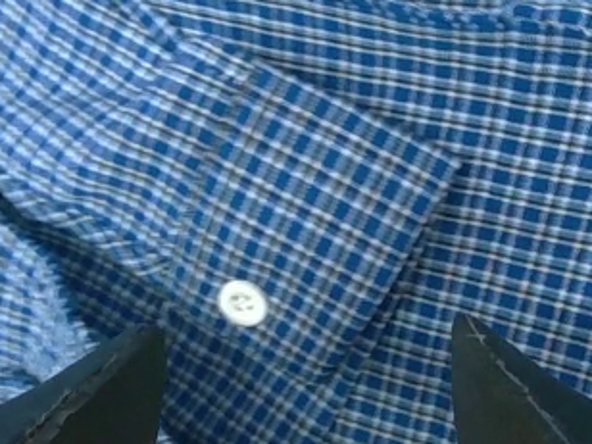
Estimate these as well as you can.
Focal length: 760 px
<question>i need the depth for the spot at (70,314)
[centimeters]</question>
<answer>20.5 centimeters.</answer>
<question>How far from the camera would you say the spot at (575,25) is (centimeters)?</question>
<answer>16.9 centimeters.</answer>
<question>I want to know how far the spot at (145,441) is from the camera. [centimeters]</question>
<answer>13.3 centimeters.</answer>
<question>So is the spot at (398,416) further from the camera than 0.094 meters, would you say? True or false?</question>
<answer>True.</answer>
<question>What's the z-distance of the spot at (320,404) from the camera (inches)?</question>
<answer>7.6 inches.</answer>
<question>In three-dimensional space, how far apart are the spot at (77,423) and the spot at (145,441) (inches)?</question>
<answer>1.4 inches.</answer>
